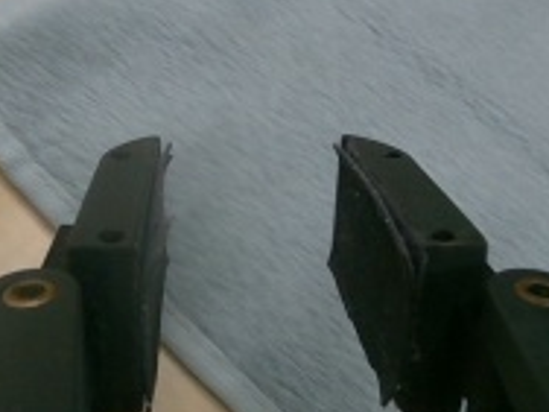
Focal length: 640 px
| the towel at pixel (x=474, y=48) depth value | 20.9 centimetres. |
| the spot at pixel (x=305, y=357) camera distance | 14.1 centimetres. |
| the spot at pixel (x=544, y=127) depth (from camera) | 20.1 centimetres. |
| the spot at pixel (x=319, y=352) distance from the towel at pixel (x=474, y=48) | 11.9 centimetres. |
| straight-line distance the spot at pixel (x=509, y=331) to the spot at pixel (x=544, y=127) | 14.9 centimetres. |
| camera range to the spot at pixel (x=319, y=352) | 14.2 centimetres. |
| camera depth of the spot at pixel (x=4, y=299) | 6.6 centimetres. |
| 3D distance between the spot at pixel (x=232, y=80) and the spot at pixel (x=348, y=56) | 4.0 centimetres. |
